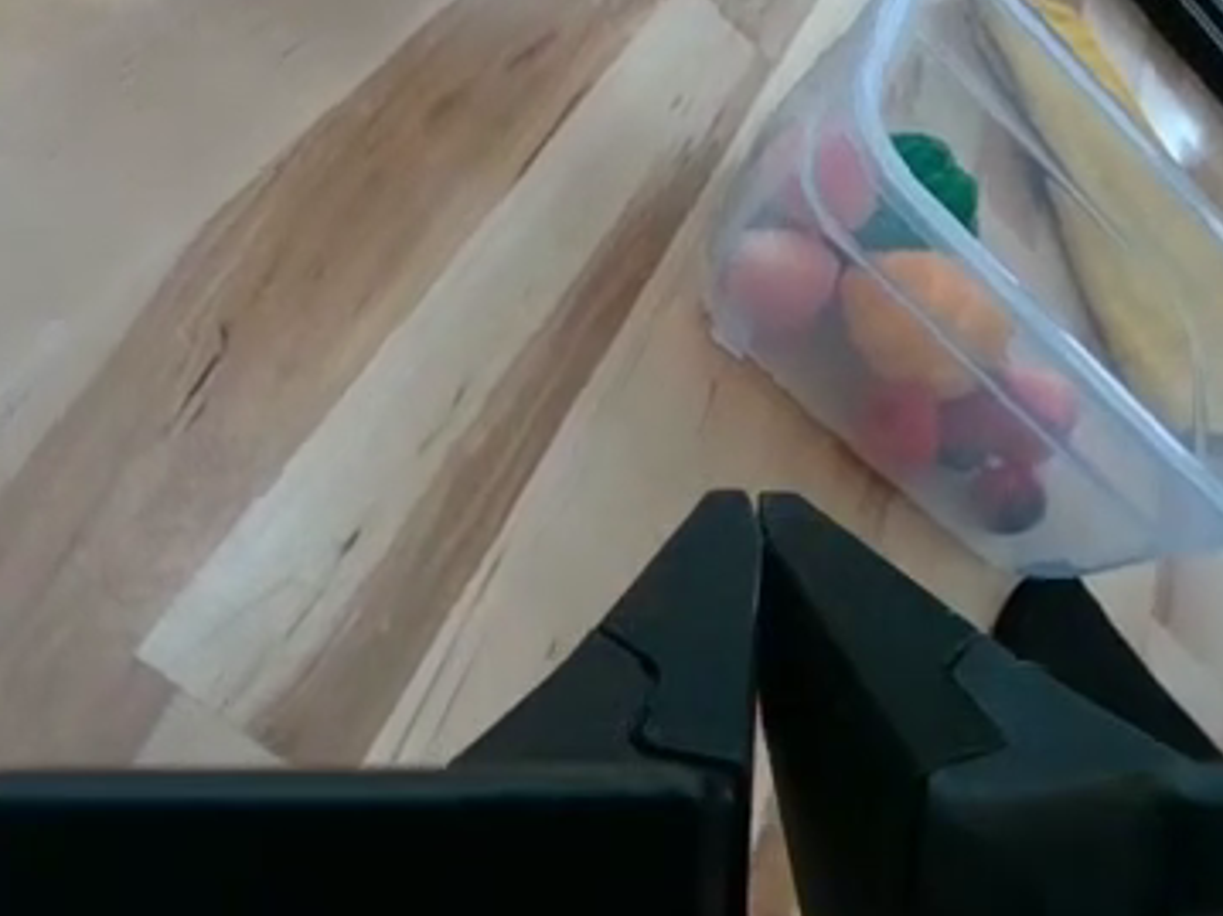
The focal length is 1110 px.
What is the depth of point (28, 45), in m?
0.22
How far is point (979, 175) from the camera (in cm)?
36.9
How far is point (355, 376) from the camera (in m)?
0.23
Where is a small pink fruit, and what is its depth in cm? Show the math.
Position in the image: (781, 267)
Opposite edges: (738, 241), (820, 314)
Size in the image = √((820 - 738)² + (314 - 241)²) = 110 px
True size ≈ 2.8 cm
Depth = focal length · true size / size in the image = 1110 · 2.8 / 110 = 28.3 cm
